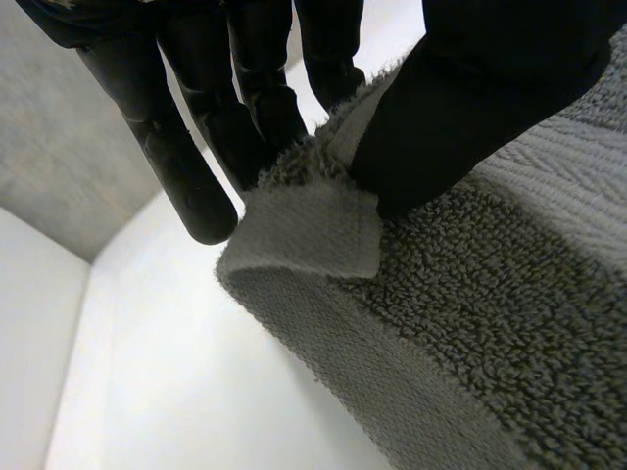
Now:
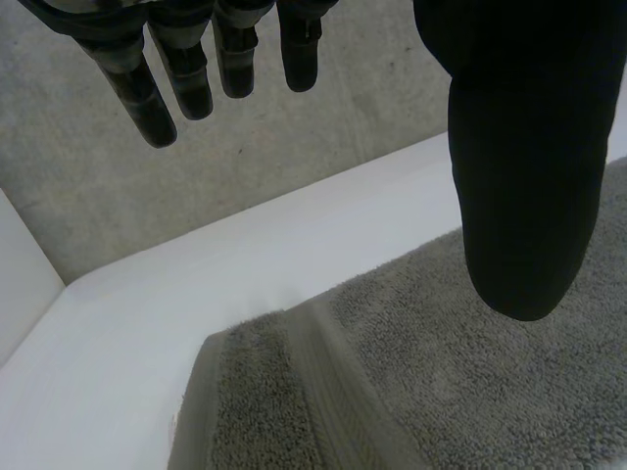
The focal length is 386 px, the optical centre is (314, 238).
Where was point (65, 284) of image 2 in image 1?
[89, 263]
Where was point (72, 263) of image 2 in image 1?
[86, 239]
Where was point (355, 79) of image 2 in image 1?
out of view
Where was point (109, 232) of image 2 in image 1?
[108, 189]
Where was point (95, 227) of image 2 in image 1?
[91, 189]
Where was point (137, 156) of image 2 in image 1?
[97, 84]
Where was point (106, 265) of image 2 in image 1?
[123, 228]
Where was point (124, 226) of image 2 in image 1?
[122, 176]
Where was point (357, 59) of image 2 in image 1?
out of view
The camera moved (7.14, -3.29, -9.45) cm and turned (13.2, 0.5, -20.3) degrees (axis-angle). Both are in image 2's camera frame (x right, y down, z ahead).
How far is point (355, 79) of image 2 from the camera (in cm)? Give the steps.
In image 1: out of view, so can't triangulate
Depth ≈ 67.4 cm
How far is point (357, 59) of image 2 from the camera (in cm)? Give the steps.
In image 1: out of view, so can't triangulate
Depth ≈ 66.3 cm
